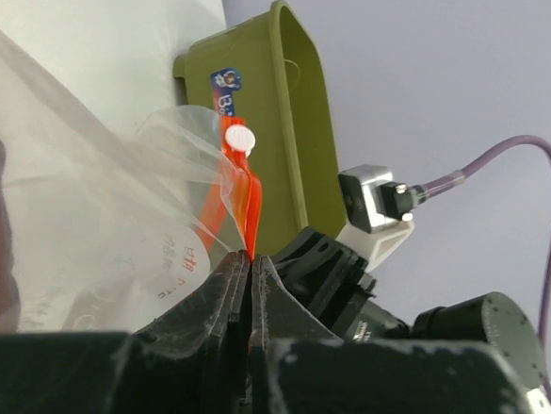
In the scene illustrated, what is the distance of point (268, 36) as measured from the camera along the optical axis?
499 mm

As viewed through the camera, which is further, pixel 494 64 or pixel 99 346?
pixel 494 64

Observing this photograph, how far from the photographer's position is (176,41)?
1.940ft

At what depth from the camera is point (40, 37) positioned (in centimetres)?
36.2

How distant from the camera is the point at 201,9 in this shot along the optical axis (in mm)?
682

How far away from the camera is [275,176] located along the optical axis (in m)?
0.50

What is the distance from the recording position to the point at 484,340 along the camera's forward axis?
0.23 meters

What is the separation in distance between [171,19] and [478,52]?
52.2cm

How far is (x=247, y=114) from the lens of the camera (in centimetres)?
51.4

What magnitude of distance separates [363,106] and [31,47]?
1.914 ft

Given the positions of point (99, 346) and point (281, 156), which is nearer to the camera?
point (99, 346)

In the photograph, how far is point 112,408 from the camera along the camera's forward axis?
0.03 m

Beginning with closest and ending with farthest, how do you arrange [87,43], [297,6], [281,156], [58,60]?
[58,60], [87,43], [281,156], [297,6]

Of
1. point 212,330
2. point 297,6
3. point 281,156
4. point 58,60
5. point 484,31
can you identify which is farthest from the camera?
point 297,6

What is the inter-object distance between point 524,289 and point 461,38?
0.47 m

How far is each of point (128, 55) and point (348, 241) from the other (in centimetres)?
36.4

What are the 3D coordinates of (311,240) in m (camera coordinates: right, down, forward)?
(0.025, 0.024, 0.285)

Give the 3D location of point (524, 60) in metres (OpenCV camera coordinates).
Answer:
(0.422, -0.248, 0.704)

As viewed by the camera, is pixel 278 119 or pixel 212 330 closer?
pixel 212 330

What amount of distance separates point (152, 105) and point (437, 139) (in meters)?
0.52

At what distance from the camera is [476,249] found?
77.0cm

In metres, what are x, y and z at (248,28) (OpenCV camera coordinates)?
(-0.035, -0.226, 0.520)

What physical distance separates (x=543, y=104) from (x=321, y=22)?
1.374 ft
